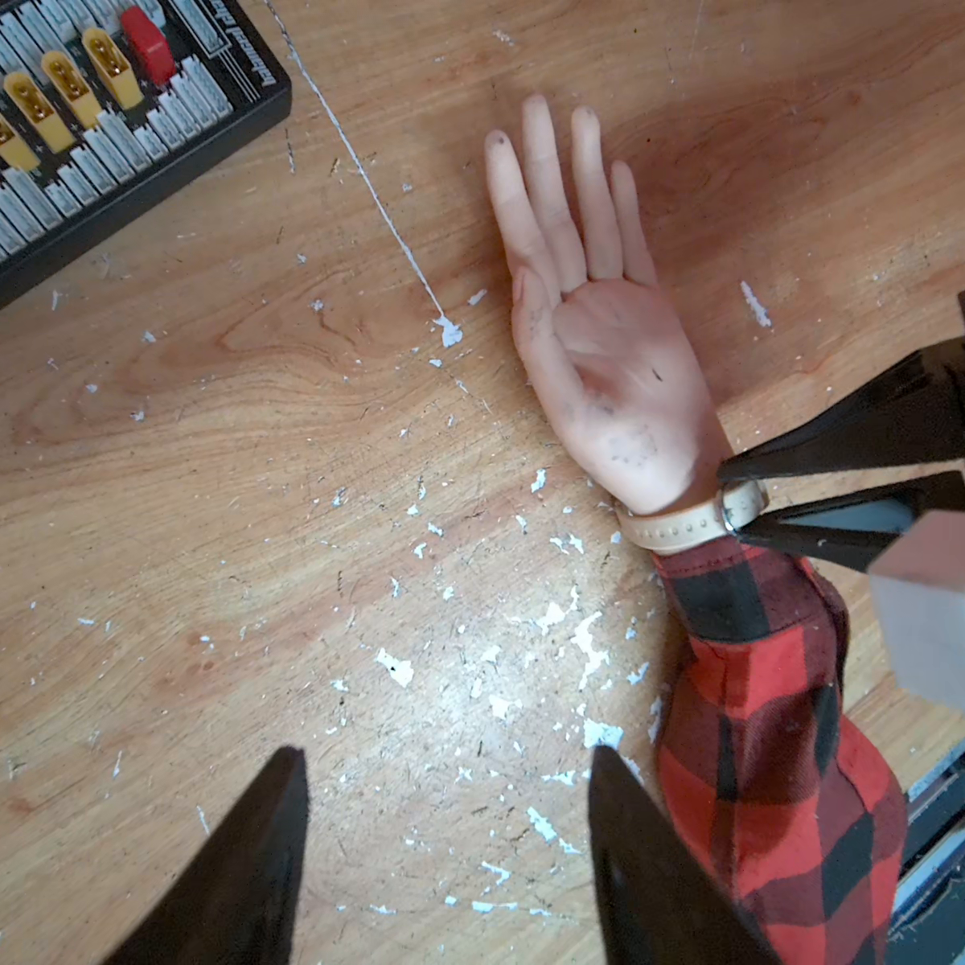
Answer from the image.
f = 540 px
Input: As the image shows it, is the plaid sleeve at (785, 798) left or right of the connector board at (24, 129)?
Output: right
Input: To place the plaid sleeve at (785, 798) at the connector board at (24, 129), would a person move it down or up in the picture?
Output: up
